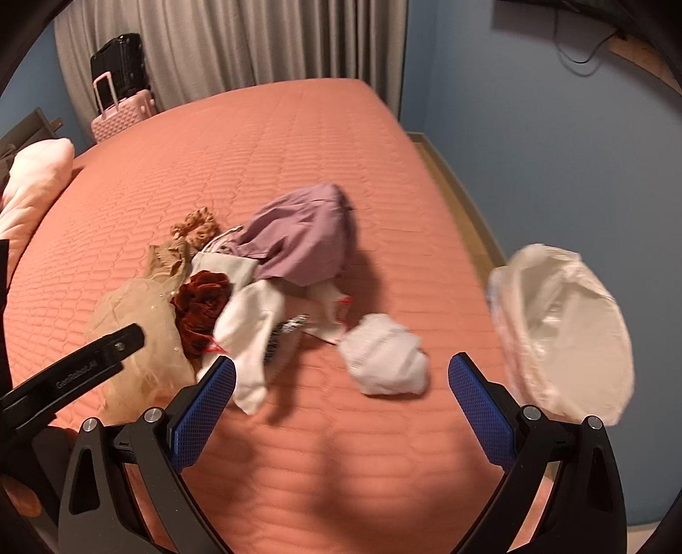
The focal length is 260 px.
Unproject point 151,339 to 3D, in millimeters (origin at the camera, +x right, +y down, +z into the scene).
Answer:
(-146, 41, 163)

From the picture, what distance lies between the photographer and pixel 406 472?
6.53 inches

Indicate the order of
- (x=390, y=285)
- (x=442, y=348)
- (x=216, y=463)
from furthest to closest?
(x=390, y=285), (x=442, y=348), (x=216, y=463)

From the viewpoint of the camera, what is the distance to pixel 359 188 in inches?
14.19

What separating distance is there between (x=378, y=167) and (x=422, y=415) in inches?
14.28

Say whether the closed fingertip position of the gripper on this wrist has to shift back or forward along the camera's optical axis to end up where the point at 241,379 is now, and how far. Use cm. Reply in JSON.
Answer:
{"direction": "forward", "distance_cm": 3.2}

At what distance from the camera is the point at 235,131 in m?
0.525

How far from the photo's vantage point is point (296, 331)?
0.225 metres

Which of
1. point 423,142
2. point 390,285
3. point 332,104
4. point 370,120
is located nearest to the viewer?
point 390,285

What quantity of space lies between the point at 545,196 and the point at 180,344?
92.5cm

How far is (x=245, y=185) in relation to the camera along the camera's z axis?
377 millimetres

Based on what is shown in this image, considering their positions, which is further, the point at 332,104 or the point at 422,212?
the point at 332,104

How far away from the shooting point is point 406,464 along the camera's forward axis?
170 mm

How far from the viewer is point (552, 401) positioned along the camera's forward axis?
0.164 meters

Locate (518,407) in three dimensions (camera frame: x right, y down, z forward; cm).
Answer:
(6.0, 4.1, 6.8)

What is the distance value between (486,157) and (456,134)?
292 millimetres

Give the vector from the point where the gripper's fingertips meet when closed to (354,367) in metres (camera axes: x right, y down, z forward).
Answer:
(0.008, 0.024, 0.058)

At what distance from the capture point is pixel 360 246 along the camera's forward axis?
0.961 ft

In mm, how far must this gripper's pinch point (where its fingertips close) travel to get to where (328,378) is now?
92

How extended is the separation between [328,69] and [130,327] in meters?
1.604

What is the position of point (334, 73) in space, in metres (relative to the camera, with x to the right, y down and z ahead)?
(-0.040, -1.210, 1.147)

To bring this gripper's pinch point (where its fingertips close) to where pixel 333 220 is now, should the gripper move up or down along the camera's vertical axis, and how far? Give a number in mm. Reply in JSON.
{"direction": "up", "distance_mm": 80}

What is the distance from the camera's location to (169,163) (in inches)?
18.33

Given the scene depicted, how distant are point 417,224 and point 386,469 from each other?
0.906 ft

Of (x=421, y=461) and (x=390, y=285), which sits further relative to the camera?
(x=390, y=285)

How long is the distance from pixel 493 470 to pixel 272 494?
188 millimetres

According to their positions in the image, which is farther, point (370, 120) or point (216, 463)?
point (370, 120)
